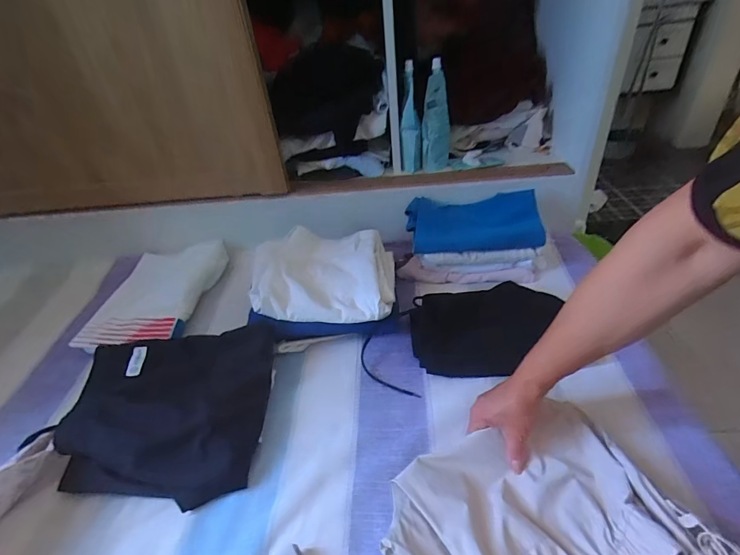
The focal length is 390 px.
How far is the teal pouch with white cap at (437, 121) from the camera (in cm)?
84.2
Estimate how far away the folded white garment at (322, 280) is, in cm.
72.8
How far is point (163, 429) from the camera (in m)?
0.560
